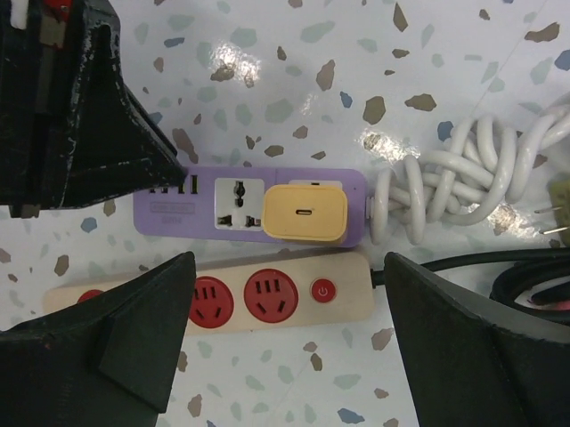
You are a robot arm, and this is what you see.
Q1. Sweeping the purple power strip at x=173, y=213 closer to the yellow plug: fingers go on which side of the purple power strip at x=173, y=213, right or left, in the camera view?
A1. Left.

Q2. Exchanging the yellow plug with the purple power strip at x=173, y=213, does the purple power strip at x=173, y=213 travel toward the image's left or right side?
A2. Right.

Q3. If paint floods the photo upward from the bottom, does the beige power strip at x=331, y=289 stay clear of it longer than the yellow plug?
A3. No.

